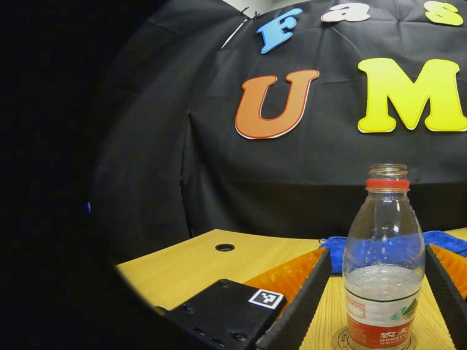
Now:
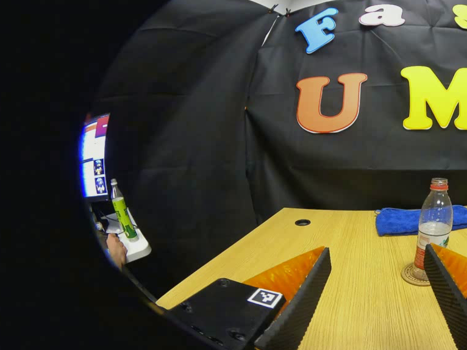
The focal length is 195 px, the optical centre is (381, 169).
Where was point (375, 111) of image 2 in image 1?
[324, 111]
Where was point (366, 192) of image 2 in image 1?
[309, 215]
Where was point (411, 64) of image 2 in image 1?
[372, 56]
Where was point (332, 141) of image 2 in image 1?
[270, 149]
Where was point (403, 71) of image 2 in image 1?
[361, 64]
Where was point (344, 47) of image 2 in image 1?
[301, 44]
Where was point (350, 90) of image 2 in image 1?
[297, 88]
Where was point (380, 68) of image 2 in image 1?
[335, 63]
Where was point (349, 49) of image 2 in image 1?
[305, 46]
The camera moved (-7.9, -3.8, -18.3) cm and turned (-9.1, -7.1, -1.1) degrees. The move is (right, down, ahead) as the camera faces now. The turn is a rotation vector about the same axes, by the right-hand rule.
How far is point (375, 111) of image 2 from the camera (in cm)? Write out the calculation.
Same point in image 1: (324, 111)
Lens distortion: too large to triangulate
Estimated depth: about 69.2 cm
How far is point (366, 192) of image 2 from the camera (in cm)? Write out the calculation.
Same point in image 1: (309, 215)
Lens distortion: too large to triangulate
Estimated depth: about 72.0 cm
